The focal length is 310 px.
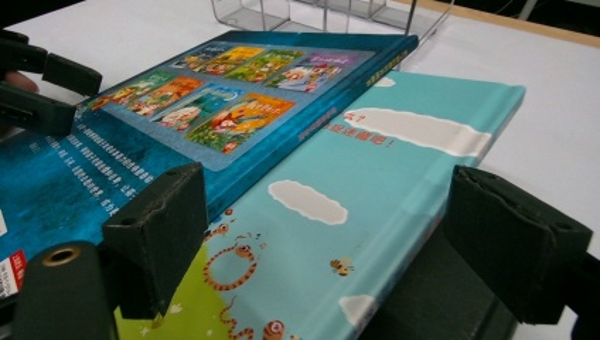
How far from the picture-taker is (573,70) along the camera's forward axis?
0.961 ft

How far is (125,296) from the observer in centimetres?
6.6

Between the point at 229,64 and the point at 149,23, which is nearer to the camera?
the point at 229,64

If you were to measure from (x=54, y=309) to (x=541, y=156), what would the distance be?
283 millimetres

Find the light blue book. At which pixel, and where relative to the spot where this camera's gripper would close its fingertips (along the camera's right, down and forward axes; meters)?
(368, 191), offset (0.018, 0.000, 0.008)

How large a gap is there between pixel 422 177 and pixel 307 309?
0.217 ft

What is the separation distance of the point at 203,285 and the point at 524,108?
0.290 meters

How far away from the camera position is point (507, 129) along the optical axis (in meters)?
0.244

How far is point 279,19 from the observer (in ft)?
1.239

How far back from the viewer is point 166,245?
0.070 m

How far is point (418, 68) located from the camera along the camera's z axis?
0.301 meters

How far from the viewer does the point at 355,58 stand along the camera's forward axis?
19.8 centimetres

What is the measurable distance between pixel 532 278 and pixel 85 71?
12.53 inches

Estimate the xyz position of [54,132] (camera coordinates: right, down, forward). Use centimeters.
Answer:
(-16.0, -2.5, 20.0)

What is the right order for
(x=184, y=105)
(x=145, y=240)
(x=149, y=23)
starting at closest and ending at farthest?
(x=145, y=240), (x=184, y=105), (x=149, y=23)

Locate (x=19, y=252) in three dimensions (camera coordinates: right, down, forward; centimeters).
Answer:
(-10.8, 3.2, 11.8)

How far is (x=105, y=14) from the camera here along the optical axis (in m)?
0.403

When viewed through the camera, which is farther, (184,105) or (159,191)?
(184,105)
